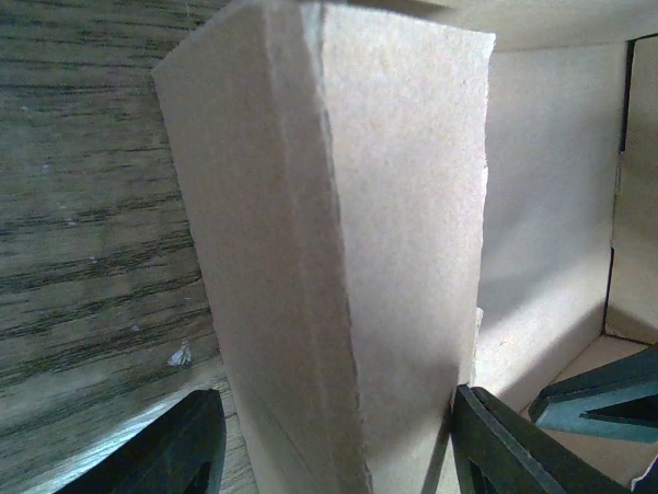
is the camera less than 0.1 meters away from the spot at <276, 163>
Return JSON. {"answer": true}
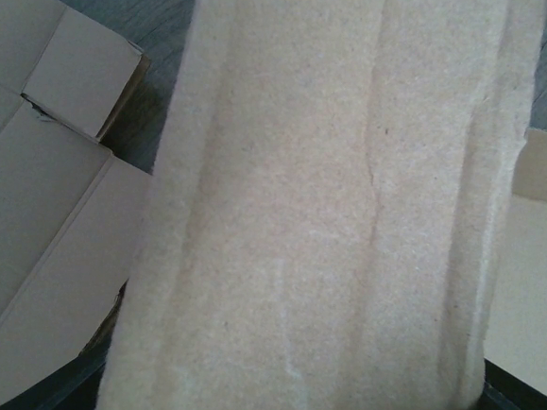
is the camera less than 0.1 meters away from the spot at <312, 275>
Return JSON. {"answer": true}
